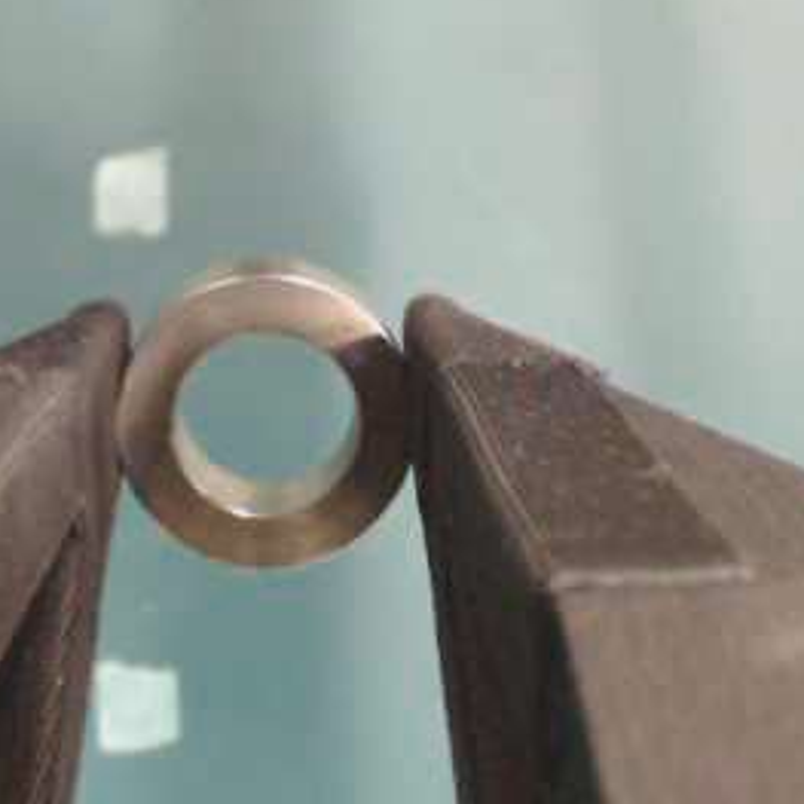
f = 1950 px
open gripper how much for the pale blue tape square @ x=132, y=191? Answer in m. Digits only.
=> 0.012
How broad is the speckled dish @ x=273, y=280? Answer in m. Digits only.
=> Not visible
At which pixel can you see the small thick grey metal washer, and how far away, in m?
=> x=267, y=411, 0.290 metres
